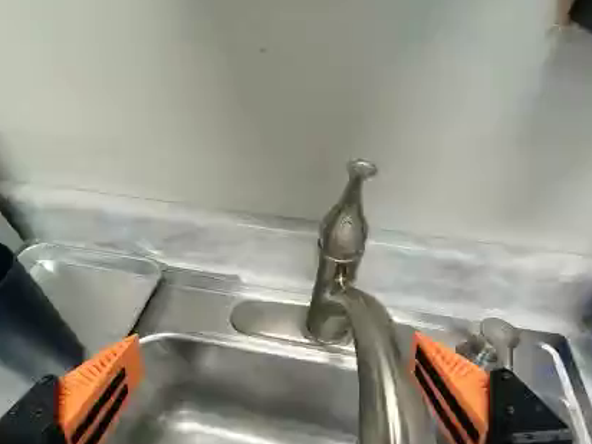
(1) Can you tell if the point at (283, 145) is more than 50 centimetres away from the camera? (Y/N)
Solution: N.
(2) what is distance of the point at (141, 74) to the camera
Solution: Approx. 37.9 centimetres.
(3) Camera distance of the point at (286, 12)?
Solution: Approx. 32.4 centimetres.
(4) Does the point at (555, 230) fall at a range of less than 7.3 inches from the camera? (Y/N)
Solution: N.
